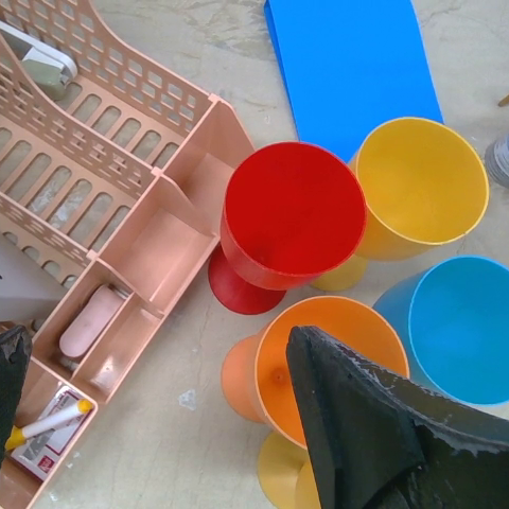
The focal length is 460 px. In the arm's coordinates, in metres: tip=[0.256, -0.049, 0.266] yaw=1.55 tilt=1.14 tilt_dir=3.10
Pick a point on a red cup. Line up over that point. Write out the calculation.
Red cup: pixel (293, 223)
Spot straight below the gripper: (162, 378)
Offset right in the picture: about 0.089 m
Offset up in the picture: about 0.101 m
Picture right, in the arm's axes = (cos(yaw), sin(yaw)) = (cos(1.55), sin(1.55)) = (0.021, 1.000)
Picture up, in the arm's axes = (-sin(yaw), cos(yaw)) = (-1.000, 0.021)
Move = offset right * picture right + offset up * picture up = 0.089 * (0.021, 1.000) + 0.101 * (-1.000, 0.021) = (-0.099, 0.091) m
Target = tip + move = (0.256, -0.049) + (-0.099, 0.091) = (0.157, 0.042) m
Length of the move = sqrt((-0.099)^2 + 0.091^2) = 0.134 m
Lined up before the move (within 0.02 m)? 0.134 >= 0.02, so no
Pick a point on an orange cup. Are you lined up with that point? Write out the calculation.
Orange cup: pixel (256, 381)
Spot straight below the gripper: (162, 378)
Offset right in the picture: about 0.047 m
Offset up in the picture: about -0.010 m
Picture right, in the arm's axes = (cos(yaw), sin(yaw)) = (cos(1.55), sin(1.55)) = (0.021, 1.000)
Picture up, in the arm's axes = (-sin(yaw), cos(yaw)) = (-1.000, 0.021)
Move = offset right * picture right + offset up * picture up = 0.047 * (0.021, 1.000) + (-0.010) * (-1.000, 0.021) = (0.011, 0.047) m
Target = tip + move = (0.256, -0.049) + (0.011, 0.047) = (0.267, -0.002) m
Length of the move = sqrt(0.011^2 + 0.047^2) = 0.048 m
Lined up (within 0.02 m)? 0.048 >= 0.02, so no
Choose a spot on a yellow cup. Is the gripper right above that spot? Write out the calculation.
Yellow cup: pixel (418, 169)
Spot straight below the gripper: (162, 378)
Offset right in the picture: about 0.174 m
Offset up in the picture: about 0.136 m
Picture right, in the arm's axes = (cos(yaw), sin(yaw)) = (cos(1.55), sin(1.55)) = (0.021, 1.000)
Picture up, in the arm's axes = (-sin(yaw), cos(yaw)) = (-1.000, 0.021)
Move = offset right * picture right + offset up * picture up = 0.174 * (0.021, 1.000) + 0.136 * (-1.000, 0.021) = (-0.132, 0.177) m
Target = tip + move = (0.256, -0.049) + (-0.132, 0.177) = (0.124, 0.128) m
Length of the move = sqrt((-0.132)^2 + 0.177^2) = 0.221 m
Lined up (within 0.02 m)? 0.221 >= 0.02, so no
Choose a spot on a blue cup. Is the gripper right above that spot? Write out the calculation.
Blue cup: pixel (464, 315)
Spot straight below the gripper: (162, 378)
Offset right in the picture: about 0.199 m
Offset up in the picture: about 0.036 m
Picture right, in the arm's axes = (cos(yaw), sin(yaw)) = (cos(1.55), sin(1.55)) = (0.021, 1.000)
Picture up, in the arm's axes = (-sin(yaw), cos(yaw)) = (-1.000, 0.021)
Move = offset right * picture right + offset up * picture up = 0.199 * (0.021, 1.000) + 0.036 * (-1.000, 0.021) = (-0.032, 0.200) m
Target = tip + move = (0.256, -0.049) + (-0.032, 0.200) = (0.224, 0.151) m
Length of the move = sqrt((-0.032)^2 + 0.200^2) = 0.203 m
Lined up (within 0.02 m)? 0.203 >= 0.02, so no
